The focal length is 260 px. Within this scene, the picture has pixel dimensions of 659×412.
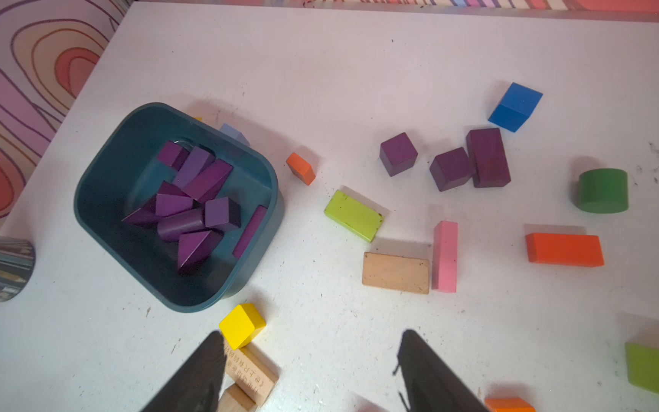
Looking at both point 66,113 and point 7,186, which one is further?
point 66,113

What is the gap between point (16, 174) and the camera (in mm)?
419

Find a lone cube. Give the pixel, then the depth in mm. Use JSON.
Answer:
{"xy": [398, 153], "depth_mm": 286}

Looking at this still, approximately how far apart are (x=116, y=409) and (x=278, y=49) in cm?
48.9

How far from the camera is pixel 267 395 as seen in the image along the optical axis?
9.82 inches

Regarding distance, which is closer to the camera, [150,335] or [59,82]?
[150,335]

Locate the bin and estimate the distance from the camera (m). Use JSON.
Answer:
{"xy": [80, 202], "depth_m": 0.286}

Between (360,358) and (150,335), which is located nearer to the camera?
(360,358)

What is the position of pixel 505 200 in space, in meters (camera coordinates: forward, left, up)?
(0.285, -0.185, 0.006)

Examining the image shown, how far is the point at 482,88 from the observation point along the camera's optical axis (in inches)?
12.82

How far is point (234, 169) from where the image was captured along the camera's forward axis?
33.9 cm

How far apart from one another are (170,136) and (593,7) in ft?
1.935

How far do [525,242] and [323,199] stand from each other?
21.2 centimetres

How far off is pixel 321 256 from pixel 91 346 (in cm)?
30.9

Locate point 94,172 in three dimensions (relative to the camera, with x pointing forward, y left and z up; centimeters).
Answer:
(30.0, 29.8, 4.0)

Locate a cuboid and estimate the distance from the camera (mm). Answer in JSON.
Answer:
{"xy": [487, 158], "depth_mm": 285}

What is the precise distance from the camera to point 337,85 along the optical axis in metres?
0.358

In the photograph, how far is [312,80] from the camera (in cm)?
36.7

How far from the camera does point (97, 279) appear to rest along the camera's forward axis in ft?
1.064

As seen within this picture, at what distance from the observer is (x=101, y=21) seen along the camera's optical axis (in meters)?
0.486
